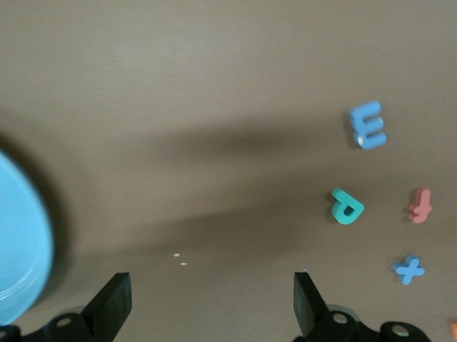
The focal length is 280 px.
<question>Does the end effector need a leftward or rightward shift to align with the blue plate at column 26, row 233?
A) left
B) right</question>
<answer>A</answer>
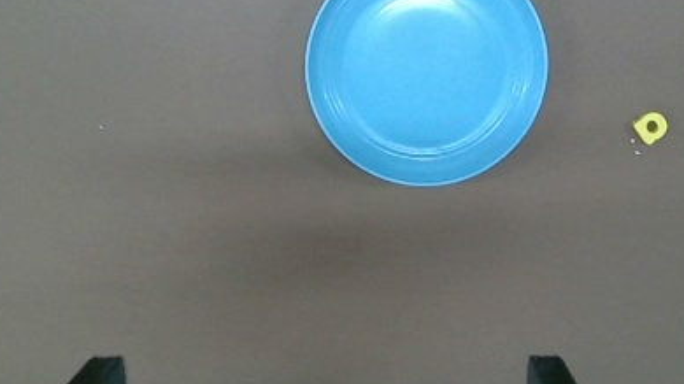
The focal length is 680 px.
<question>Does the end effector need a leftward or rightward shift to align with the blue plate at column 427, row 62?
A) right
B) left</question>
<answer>A</answer>
